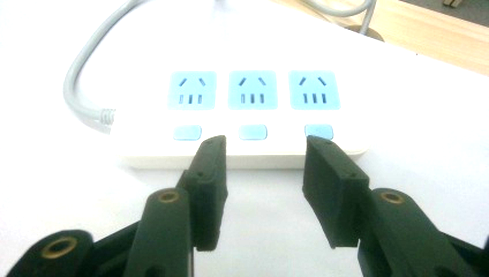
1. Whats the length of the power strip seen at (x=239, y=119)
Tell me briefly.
Maybe 6.5 inches.
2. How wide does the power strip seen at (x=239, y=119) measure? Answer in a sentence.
It measures about 2.8 inches.
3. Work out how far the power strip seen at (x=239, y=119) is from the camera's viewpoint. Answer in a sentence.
It's 6.4 inches away.
